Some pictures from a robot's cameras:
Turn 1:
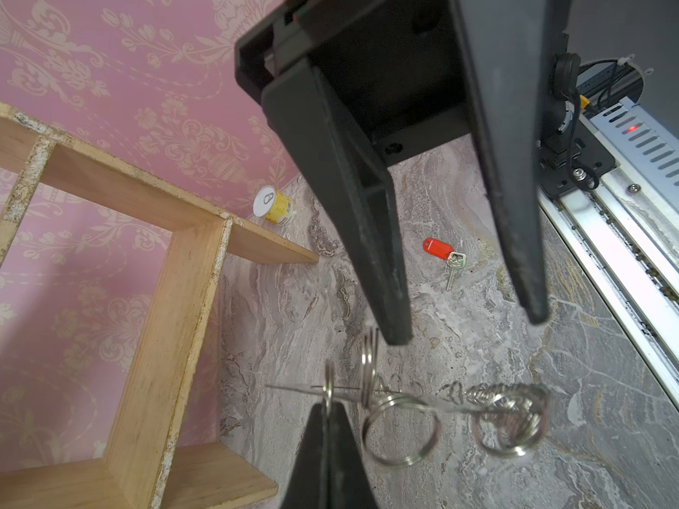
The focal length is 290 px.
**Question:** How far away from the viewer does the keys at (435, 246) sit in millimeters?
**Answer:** 447

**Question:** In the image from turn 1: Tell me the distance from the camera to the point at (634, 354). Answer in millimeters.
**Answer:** 296

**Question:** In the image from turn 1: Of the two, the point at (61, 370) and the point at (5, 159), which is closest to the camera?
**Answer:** point at (5, 159)

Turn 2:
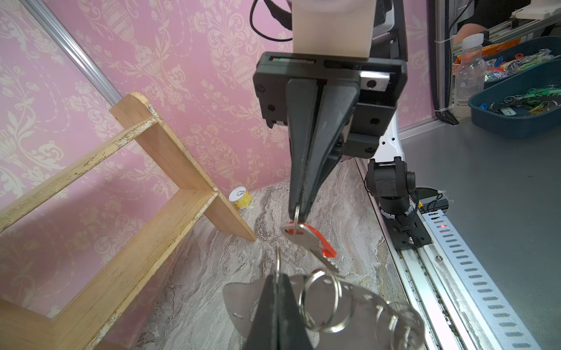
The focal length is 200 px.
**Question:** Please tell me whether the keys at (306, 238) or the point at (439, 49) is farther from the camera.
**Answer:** point at (439, 49)

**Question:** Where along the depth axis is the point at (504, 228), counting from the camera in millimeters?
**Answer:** 364

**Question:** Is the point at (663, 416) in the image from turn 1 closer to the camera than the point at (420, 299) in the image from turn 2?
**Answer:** yes

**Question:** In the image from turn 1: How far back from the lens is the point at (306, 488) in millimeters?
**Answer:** 62

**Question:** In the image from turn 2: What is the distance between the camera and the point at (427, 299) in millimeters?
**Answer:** 345

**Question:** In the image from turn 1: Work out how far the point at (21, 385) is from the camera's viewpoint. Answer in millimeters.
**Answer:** 451

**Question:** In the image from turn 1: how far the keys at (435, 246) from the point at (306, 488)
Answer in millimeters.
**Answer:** 417

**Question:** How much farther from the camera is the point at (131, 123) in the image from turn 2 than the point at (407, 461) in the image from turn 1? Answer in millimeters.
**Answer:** 97

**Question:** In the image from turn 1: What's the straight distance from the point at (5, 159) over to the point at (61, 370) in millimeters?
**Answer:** 343

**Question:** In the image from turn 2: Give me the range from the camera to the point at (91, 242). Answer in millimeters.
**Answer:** 553

